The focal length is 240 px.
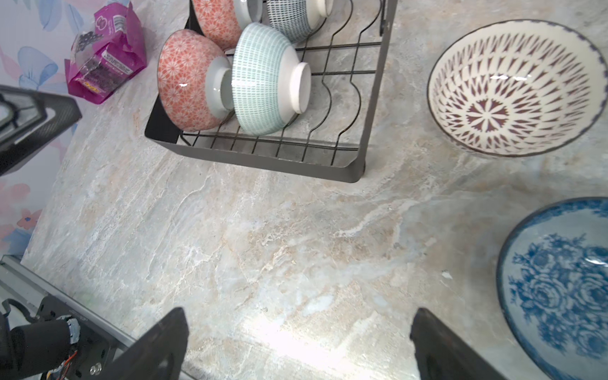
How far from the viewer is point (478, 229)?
23.1 centimetres

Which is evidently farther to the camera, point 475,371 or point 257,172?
point 257,172

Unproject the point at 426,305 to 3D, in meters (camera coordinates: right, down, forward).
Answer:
(0.117, 0.103, 0.230)

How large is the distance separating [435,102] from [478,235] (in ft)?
0.412

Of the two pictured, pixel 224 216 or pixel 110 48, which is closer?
pixel 224 216

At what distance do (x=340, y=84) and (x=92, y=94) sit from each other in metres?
0.522

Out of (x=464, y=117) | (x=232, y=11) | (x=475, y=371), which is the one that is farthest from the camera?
(x=232, y=11)

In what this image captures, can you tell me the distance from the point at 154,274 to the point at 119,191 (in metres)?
0.174

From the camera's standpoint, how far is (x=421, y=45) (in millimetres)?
295

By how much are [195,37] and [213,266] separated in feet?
0.880

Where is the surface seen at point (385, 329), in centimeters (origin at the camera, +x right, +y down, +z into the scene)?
(8.0, 12.8, 23.7)

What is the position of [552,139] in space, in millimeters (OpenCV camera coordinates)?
(194, -37, 187)

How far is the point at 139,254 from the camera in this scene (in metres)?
0.371

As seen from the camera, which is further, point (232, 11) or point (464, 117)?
point (232, 11)

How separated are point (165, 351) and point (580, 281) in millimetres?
284

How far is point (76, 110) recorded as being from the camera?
0.177 meters

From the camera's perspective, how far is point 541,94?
8.16 inches

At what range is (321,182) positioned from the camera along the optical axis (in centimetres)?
29.7

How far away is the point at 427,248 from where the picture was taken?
0.242m

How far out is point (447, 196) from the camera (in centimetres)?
24.6

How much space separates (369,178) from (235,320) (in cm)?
22.7

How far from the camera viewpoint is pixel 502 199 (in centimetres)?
23.0

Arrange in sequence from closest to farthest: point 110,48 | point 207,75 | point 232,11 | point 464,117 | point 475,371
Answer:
point 475,371 < point 464,117 < point 207,75 < point 232,11 < point 110,48
